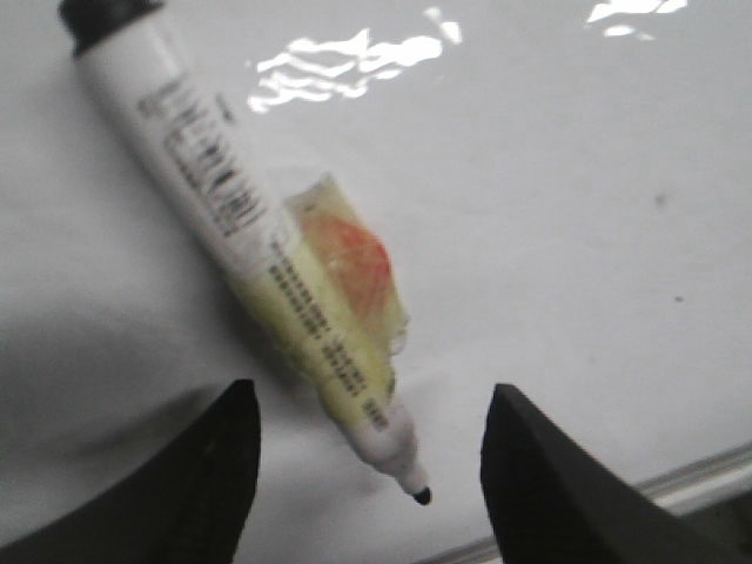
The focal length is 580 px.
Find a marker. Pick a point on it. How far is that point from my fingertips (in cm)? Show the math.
Where the fingertips would meet: pixel (374, 423), depth: about 11.6 cm
Marker: pixel (132, 58), depth: about 8.9 cm
Ahead = object depth - fingertip depth = 8.9 - 11.6 = -2.7 cm
Right of the fingertips: about -3.7 cm
Down from the fingertips: about -6.4 cm
Straight-line distance = sqrt(ahead^2 + right^2 + down^2) = sqrt((-2.7)^2 + (-3.7)^2 + (-6.4)^2) = 7.9 cm
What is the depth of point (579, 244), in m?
0.16
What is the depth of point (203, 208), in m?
0.10
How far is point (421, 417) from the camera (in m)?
0.17
